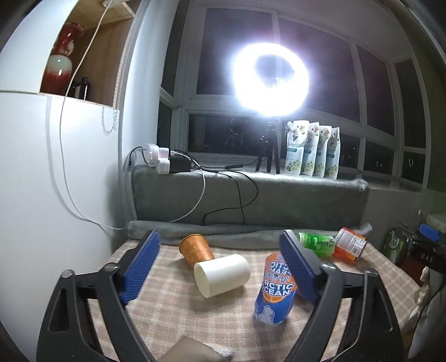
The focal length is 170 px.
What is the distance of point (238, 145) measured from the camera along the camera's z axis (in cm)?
125.9

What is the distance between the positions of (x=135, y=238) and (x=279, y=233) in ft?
1.38

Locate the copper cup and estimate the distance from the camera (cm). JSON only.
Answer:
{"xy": [196, 249], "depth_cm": 35.5}

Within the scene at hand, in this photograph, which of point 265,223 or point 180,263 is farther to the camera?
point 265,223

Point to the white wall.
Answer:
(42, 181)

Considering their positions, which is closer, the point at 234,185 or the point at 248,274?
the point at 248,274

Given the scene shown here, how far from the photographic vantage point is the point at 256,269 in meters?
0.38

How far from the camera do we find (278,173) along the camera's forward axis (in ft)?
1.81

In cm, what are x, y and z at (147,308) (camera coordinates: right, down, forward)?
(-13.3, 22.3, 23.1)

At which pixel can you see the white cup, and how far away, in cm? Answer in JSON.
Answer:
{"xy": [223, 274], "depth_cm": 28.1}

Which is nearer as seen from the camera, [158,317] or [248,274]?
[158,317]

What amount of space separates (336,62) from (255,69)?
130.9 centimetres

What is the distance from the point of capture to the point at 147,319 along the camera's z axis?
0.682 ft

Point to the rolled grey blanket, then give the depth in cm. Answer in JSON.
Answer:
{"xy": [237, 236], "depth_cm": 46.0}

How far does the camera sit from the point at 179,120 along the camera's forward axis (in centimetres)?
112.2

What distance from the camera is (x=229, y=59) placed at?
3.462 ft

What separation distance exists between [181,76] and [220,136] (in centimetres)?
54.3

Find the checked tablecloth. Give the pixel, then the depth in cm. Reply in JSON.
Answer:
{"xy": [173, 314], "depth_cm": 23.1}

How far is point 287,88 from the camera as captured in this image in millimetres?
523

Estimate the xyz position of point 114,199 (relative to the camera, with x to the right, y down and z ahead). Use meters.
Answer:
(-0.330, 0.044, 0.461)

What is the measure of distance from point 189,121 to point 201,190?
88.5 centimetres

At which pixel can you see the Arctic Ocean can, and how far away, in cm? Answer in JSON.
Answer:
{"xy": [275, 289], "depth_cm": 19.9}

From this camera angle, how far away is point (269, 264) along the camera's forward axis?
215mm
